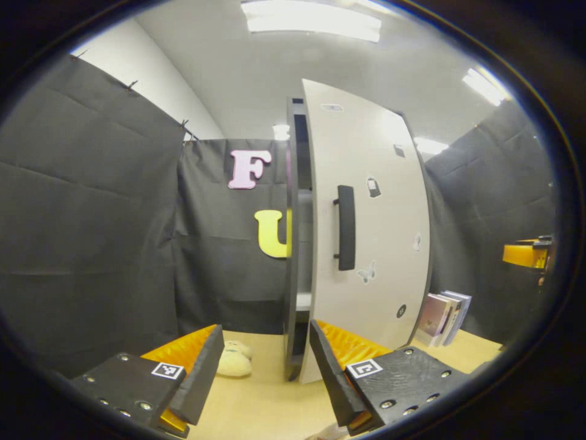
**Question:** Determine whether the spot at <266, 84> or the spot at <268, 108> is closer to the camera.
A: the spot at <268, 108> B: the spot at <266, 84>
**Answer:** B

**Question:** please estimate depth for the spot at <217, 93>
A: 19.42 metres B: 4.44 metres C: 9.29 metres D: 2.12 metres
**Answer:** D

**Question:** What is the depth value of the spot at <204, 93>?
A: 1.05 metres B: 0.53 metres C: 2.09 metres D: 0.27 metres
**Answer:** C

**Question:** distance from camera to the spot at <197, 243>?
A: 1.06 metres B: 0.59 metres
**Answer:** A

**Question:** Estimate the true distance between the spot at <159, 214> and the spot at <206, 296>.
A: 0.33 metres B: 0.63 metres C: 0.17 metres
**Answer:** B

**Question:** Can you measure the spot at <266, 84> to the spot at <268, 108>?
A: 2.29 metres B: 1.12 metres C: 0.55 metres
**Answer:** C

